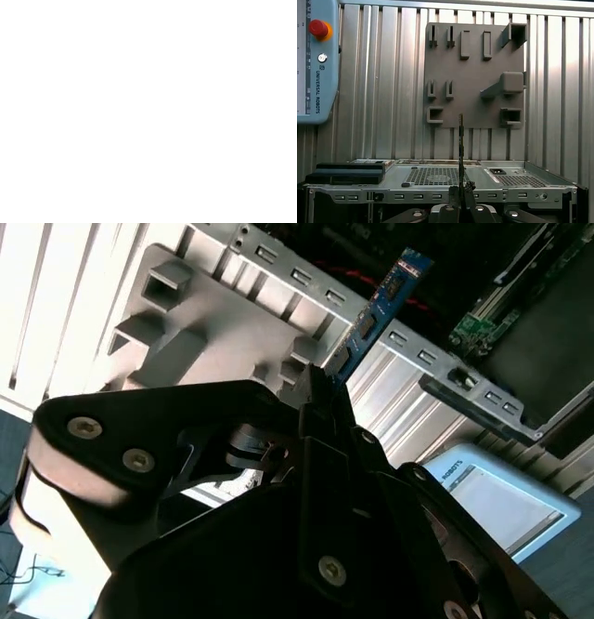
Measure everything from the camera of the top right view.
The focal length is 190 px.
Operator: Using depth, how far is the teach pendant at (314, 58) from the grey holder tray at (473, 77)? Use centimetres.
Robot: Approx. 30.5 cm
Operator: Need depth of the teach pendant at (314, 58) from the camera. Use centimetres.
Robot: Approx. 36.1 cm
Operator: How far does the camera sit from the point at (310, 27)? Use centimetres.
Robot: Approx. 34.1 cm
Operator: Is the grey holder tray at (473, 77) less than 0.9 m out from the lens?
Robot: Yes
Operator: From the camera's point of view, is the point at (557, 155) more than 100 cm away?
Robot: No
